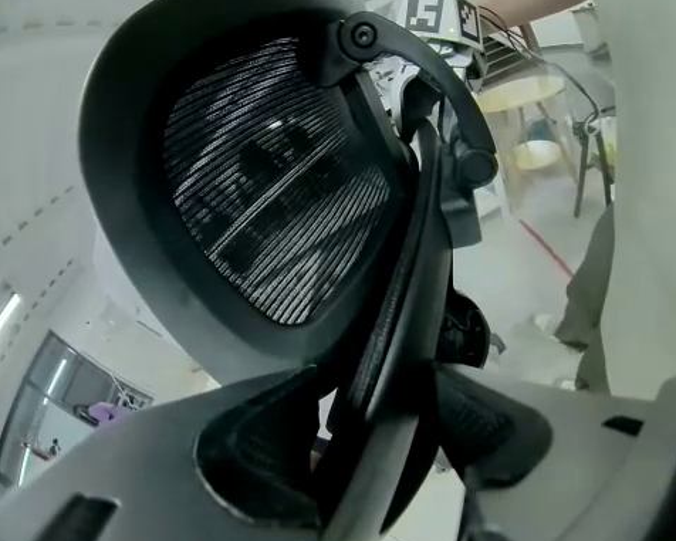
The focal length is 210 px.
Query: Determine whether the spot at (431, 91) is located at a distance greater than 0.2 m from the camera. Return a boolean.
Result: True
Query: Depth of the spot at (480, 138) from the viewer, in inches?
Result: 5.9 in.
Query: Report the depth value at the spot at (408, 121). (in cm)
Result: 26.5 cm.
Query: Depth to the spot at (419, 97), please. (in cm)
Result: 25.8 cm.
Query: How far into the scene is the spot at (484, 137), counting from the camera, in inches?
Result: 5.9 in.
